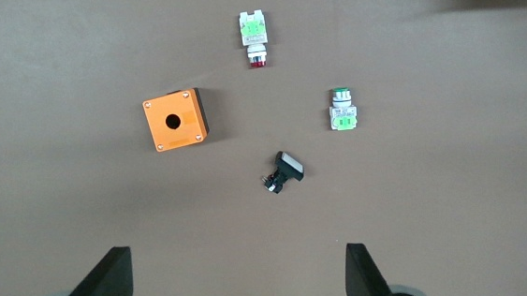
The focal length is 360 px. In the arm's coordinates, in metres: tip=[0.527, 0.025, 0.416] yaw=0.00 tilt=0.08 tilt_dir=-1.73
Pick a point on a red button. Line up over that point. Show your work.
Red button: pixel (254, 38)
Where the gripper would land: (261, 110)
Offset right in the image: about -0.008 m
Offset up in the image: about 0.112 m
Image right, in the arm's axes = (cos(yaw), sin(yaw)) = (cos(0.00), sin(0.00)) = (1.000, 0.000)
Image up, in the arm's axes = (-sin(yaw), cos(yaw)) = (0.000, 1.000)
Move = offset right * image right + offset up * image up = -0.008 * (1.000, 0.000) + 0.112 * (0.000, 1.000) = (-0.008, 0.112) m
Target = tip + move = (0.527, 0.025) + (-0.008, 0.112) = (0.519, 0.137) m
Length of the move = sqrt((-0.008)^2 + 0.112^2) = 0.112 m
Lined up already (within 0.02 m)? 0.112 >= 0.02, so no
